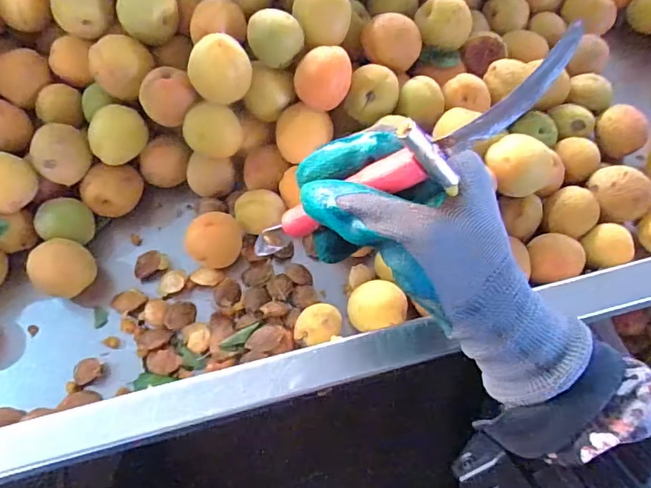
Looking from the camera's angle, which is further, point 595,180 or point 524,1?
point 524,1

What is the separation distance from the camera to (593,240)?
357mm

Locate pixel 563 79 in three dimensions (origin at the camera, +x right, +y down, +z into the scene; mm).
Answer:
(199, -138, 410)

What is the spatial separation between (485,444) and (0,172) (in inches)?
14.45

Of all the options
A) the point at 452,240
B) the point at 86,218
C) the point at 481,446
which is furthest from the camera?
the point at 86,218

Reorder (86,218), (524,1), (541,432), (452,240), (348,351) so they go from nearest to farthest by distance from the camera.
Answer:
1. (452,240)
2. (541,432)
3. (348,351)
4. (86,218)
5. (524,1)

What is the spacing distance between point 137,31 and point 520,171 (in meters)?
0.29

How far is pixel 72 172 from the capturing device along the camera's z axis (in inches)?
14.15

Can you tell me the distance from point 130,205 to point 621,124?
1.299 feet

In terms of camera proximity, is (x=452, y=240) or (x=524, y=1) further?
(x=524, y=1)

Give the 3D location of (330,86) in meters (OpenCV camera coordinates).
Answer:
(0.003, -0.114, 0.354)

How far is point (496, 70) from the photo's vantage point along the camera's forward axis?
382 millimetres

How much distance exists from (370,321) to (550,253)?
0.14 metres

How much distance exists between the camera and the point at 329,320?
0.33 metres

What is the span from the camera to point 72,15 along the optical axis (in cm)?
36.4

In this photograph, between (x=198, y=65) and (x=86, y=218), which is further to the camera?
(x=86, y=218)

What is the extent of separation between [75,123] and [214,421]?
255mm

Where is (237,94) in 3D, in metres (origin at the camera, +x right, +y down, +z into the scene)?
(-0.063, -0.107, 0.350)

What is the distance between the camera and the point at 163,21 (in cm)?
35.9

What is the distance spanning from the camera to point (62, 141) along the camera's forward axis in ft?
1.16

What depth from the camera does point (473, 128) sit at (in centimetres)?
20.5

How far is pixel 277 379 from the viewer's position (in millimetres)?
292

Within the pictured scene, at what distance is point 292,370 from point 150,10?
27.5 centimetres
